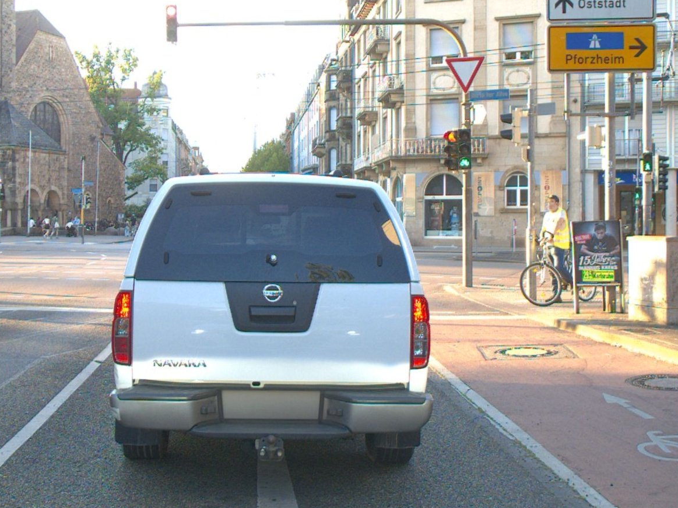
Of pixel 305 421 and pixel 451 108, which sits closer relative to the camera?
pixel 305 421

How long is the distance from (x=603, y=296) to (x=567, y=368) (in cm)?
764

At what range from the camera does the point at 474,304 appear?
15.9 m

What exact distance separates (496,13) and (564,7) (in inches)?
1494

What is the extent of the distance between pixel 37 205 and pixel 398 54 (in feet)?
118

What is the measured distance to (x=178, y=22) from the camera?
21557mm

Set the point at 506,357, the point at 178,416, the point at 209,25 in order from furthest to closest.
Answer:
the point at 209,25, the point at 506,357, the point at 178,416

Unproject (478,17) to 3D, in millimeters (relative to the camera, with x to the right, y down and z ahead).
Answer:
(7412, -12024, 50189)

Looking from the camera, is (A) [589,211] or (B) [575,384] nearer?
(B) [575,384]

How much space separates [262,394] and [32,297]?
12.9m

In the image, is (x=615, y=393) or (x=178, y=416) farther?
(x=615, y=393)

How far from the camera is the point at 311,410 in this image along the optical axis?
505cm

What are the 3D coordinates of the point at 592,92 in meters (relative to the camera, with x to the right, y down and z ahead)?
(12.94, -7.90, 48.80)

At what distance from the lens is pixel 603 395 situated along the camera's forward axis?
8064 mm

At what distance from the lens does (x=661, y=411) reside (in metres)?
7.43

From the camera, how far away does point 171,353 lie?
4959mm

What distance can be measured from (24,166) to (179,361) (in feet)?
240

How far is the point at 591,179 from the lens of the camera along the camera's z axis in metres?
48.9

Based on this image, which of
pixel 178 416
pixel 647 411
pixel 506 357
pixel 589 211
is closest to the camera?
pixel 178 416

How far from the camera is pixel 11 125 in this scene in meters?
74.5

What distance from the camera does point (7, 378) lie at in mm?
8576

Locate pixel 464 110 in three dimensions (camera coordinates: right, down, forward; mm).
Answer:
(6691, -7309, 50703)

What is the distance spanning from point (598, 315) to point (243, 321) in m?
8.58
